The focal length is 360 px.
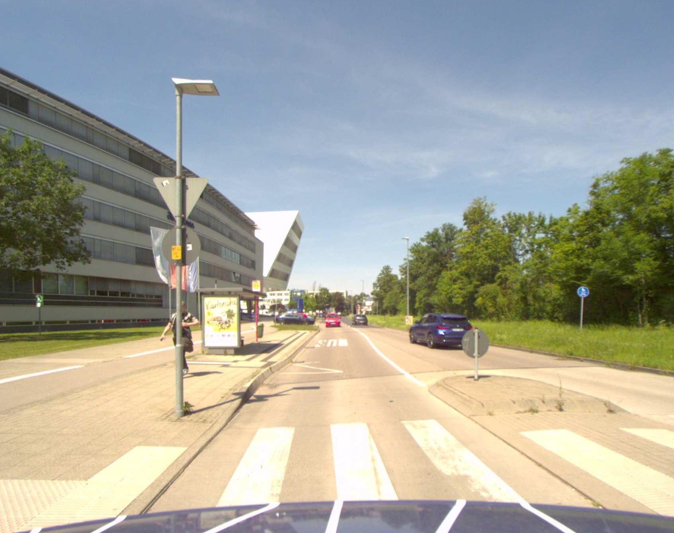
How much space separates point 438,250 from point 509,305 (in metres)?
25.5

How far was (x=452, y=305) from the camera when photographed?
53445 mm

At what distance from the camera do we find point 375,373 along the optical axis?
1015 centimetres

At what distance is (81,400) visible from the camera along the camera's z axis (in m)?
6.42

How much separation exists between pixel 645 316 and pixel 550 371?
16456 mm

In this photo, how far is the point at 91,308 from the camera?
31626 millimetres

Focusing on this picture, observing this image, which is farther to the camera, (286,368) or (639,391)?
(286,368)

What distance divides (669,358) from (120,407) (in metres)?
13.9

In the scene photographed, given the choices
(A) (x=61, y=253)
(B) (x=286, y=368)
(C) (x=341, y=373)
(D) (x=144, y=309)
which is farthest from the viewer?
(D) (x=144, y=309)

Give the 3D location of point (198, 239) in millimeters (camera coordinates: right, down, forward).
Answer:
(-17148, -3142, 46119)

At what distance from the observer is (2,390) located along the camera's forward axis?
23.4ft

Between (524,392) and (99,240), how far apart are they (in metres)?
35.9

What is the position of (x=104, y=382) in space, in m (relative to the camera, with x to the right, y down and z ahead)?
(-5.36, 2.67, 8.09)

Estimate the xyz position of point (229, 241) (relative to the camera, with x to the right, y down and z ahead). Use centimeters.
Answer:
(-1608, -345, 5552)

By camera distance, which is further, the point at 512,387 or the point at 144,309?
the point at 144,309

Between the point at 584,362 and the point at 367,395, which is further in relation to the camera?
the point at 584,362

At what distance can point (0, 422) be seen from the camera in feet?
16.9

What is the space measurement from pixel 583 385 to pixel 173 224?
9.34 m

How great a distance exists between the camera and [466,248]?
47.7 m

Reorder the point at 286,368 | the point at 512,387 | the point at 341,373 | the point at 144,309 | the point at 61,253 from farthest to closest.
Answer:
1. the point at 144,309
2. the point at 61,253
3. the point at 286,368
4. the point at 341,373
5. the point at 512,387

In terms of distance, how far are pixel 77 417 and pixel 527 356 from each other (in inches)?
584

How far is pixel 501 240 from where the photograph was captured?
140 ft

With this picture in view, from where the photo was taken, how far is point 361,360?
1297 cm
